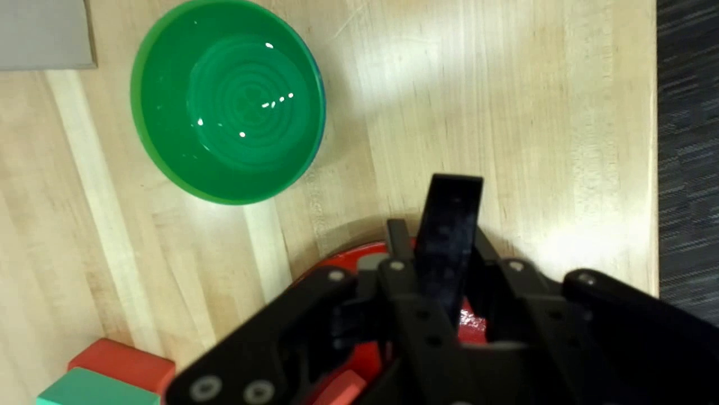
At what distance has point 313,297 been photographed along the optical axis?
0.108 metres

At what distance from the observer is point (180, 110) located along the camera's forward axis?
0.275m

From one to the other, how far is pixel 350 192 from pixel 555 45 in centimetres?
16.5

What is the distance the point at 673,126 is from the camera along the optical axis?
113.5 centimetres

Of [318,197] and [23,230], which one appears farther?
[23,230]

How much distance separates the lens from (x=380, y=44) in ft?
0.905

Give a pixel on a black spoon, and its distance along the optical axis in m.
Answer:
(451,197), 0.149 m

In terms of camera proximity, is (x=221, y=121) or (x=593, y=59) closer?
(x=593, y=59)

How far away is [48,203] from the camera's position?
349 mm

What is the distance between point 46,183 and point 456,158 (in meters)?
0.334

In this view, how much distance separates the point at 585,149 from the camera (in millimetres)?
271

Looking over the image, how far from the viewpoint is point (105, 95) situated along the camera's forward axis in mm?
316

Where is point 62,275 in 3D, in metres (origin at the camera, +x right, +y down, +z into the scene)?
(-0.264, 0.065, 0.366)

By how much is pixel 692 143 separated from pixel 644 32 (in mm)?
1161

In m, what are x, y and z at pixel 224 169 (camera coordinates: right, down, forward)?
(-0.095, -0.023, 0.290)

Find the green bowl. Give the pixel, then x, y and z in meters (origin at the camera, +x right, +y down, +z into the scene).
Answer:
(228,107), at (-0.092, -0.067, 0.288)

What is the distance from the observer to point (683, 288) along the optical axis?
1.228 m

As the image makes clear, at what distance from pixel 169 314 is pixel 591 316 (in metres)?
0.343

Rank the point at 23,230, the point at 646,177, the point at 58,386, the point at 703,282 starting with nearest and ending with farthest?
the point at 646,177 < the point at 58,386 < the point at 23,230 < the point at 703,282
